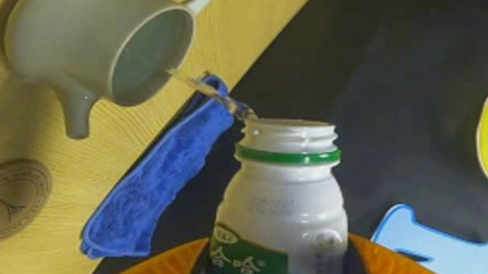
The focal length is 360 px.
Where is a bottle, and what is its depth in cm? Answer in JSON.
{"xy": [279, 240], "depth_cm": 11.7}
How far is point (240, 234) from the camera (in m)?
0.120
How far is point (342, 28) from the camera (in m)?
0.728
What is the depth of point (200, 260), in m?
0.126
